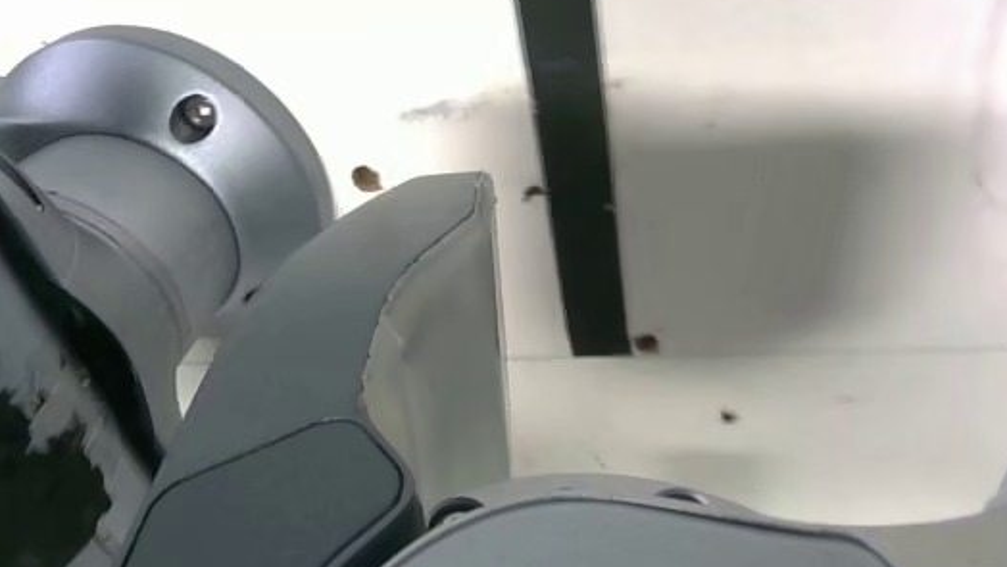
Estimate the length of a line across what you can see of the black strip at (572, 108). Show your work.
True size ≈ 1.8 cm
Endpoints: (534, 112), (603, 105)
Size in the image = √((603 − 534)² + (112 − 105)²) = 69 px
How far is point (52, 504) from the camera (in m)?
0.147
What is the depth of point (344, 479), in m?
0.069
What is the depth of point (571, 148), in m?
0.207
